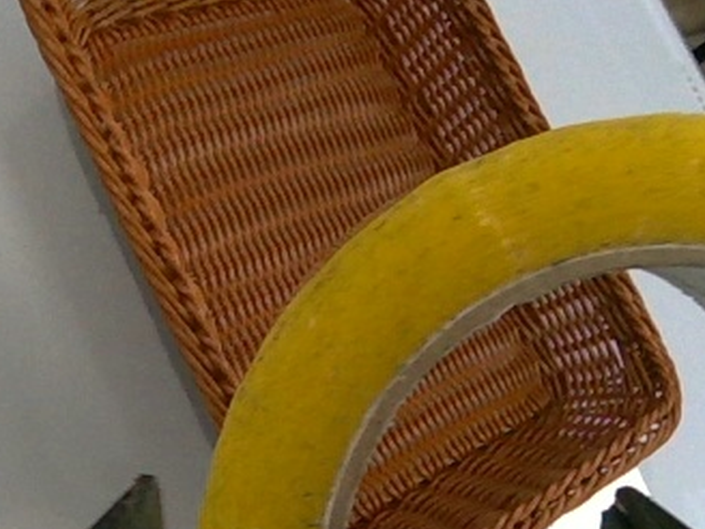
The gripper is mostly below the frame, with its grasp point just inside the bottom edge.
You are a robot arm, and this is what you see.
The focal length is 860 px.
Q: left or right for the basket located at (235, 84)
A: Left
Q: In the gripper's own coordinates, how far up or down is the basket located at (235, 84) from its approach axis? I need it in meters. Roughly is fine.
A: Down 0.04 meters
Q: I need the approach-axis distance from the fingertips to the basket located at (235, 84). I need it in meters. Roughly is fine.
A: 0.37 meters
